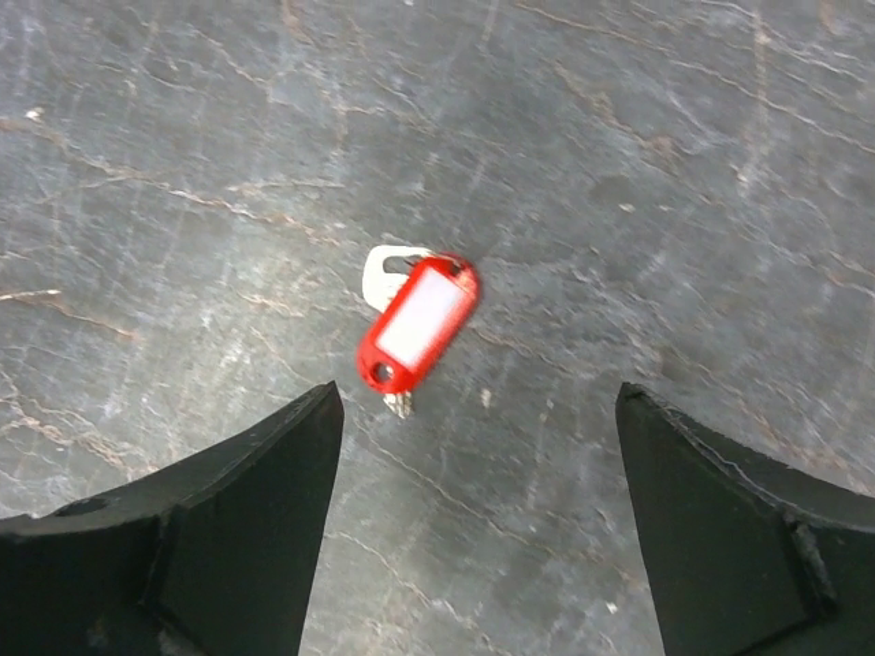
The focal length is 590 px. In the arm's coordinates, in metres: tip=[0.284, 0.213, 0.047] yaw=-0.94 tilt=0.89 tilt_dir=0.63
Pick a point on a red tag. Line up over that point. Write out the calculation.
Red tag: pixel (405, 342)
Going straight down, the gripper lands at: (478, 383)
Gap right in the image: about -0.023 m
Gap up in the image: about 0.013 m
Image right, in the arm's axes = (cos(yaw), sin(yaw)) = (cos(-0.94), sin(-0.94)) = (0.590, -0.808)
Image up, in the arm's axes = (-sin(yaw), cos(yaw)) = (0.808, 0.590)
Move = gap right * image right + gap up * image up = -0.023 * (0.590, -0.808) + 0.013 * (0.808, 0.590) = (-0.003, 0.026) m
Goal = tip + move = (0.284, 0.213) + (-0.003, 0.026) = (0.281, 0.239) m
Distance to move = sqrt((-0.003)^2 + 0.026^2) = 0.026 m
Lined up before moving (within 0.02 m)? 0.026 >= 0.02, so no
